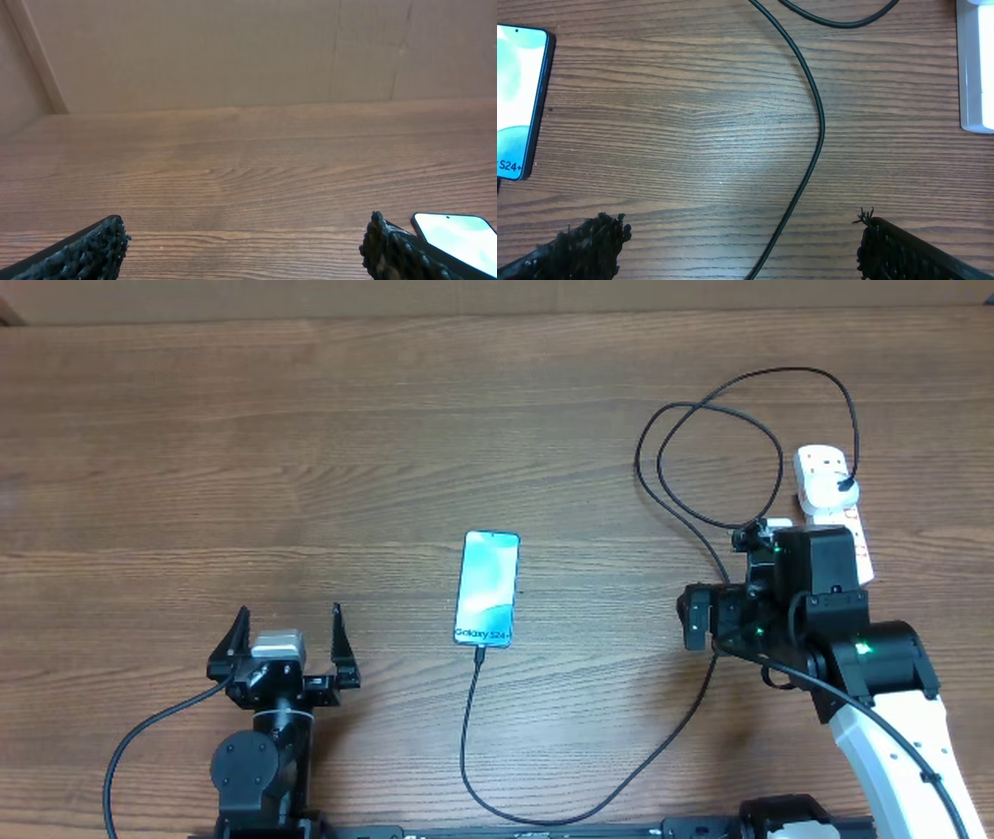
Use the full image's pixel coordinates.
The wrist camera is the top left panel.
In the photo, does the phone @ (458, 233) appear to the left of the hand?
no
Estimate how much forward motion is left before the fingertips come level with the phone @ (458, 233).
I'd say 12.6 centimetres.
